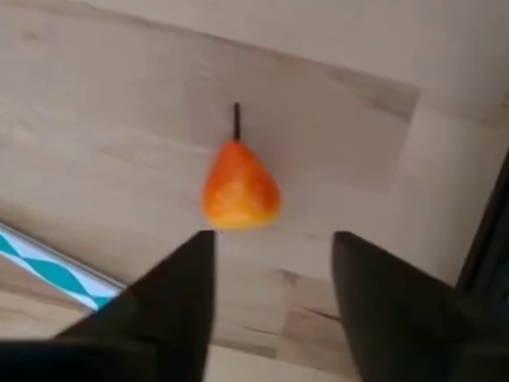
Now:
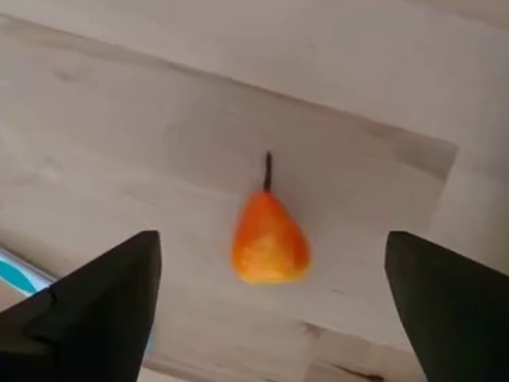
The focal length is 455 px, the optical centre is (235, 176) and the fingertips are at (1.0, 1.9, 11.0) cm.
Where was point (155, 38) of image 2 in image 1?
out of view
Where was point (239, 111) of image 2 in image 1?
[209, 64]
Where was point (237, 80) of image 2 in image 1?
[205, 33]
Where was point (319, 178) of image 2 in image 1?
[288, 126]
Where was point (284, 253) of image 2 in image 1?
[254, 198]
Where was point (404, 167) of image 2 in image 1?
[370, 111]
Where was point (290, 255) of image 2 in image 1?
[259, 199]
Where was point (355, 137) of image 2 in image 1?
[323, 85]
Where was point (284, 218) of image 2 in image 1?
[254, 167]
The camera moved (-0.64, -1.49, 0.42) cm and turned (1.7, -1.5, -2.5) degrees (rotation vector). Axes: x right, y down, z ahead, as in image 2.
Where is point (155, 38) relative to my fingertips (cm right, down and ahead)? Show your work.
Match in image 1: out of view, so can't triangulate
Estimated depth ≈ 18.1 cm
Right of the camera = (x − centre x) × depth ÷ focal length = (155 − 235) × 18.1 ÷ 455 = -3.2 cm
Down from the camera = (y − centre y) × depth ÷ focal length = (38 − 176) × 18.1 ÷ 455 = -5.5 cm
From the fingertips = (right, down, depth) − fingertips = (-3.2, -5.5, 18.1) − (1.0, 1.9, 11.0) = (-4.2, -7.4, 7.1) cm
Would closing now pinch that exact spot? no
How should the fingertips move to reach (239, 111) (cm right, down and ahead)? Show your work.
Match in image 1: (209, 64)
Lens distortion: small
Without the rotation = (209, 64) rotated by (-1.7, 1.5, 2.5) degrees = (226, 78)
Parallax in y = 78 − 111 = -33 px
Pixels from centre = 78 − 176 = -98 px
Depth = (focal length × move down − pixels from centre × move ahead) ÷ parallax = (455 × (-1.49) − (-98) × 0.42) ÷ (-33) = (-677.95 − (-41.16)) ÷ (-33) = -636.79 ÷ (-33) = 19.3 cm
Right of the camera = (x − centre x) × depth ÷ focal length = (239 − 235) × 19.3 ÷ 455 = 0.2 cm
Down from the camera = (y − centre y) × depth ÷ focal length = (111 − 176) × 19.3 ÷ 455 = -2.8 cm
From the fingertips = (right, down, depth) − fingertips = (0.2, -2.8, 19.3) − (1.0, 1.9, 11.0) = (-0.8, -4.7, 8.3) cm
Would closing now pinch that exact spot? no
